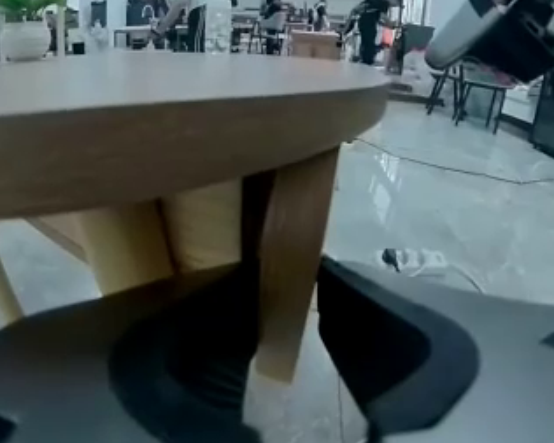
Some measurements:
[request] How far into the scene is the point at (348, 216), counting from the camera?
A: 59.7 in
B: 108.8 in
C: 32.8 in
D: 18.0 in
[reply] C
[request] Compute the depth of the point at (479, 156) in camera coordinates.
A: 52.7 in
B: 114.9 in
C: 250.6 in
D: 24.2 in
[reply] A
[request] Straight-line distance, the point at (348, 216) to the point at (78, 288)?
A: 20.5 in
B: 29.4 in
C: 42.2 in
[reply] B
